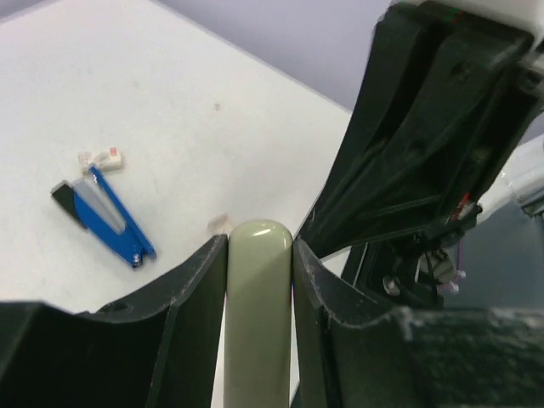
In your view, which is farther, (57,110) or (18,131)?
(57,110)

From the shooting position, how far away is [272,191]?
53.2 centimetres

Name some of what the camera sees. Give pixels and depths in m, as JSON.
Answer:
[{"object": "slim blue stapler", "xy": [115, 223], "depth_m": 0.410}]

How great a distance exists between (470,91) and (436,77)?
0.014 m

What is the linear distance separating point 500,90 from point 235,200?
40.6cm

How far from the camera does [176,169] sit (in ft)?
1.650

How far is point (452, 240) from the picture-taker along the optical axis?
0.434m

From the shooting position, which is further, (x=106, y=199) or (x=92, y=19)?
(x=92, y=19)

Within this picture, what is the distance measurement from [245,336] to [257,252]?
0.256 ft

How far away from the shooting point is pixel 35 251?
1.282 feet

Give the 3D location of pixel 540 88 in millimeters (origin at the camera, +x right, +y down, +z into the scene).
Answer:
(102, -45, 126)

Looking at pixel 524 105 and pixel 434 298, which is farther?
pixel 434 298

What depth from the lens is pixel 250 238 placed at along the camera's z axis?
5.43 inches

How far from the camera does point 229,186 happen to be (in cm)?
51.5

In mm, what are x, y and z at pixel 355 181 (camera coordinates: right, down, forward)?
(41, -13, 161)

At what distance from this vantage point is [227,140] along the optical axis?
0.560 metres

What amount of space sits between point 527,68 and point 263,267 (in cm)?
12.1

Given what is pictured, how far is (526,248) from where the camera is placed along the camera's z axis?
0.631 m
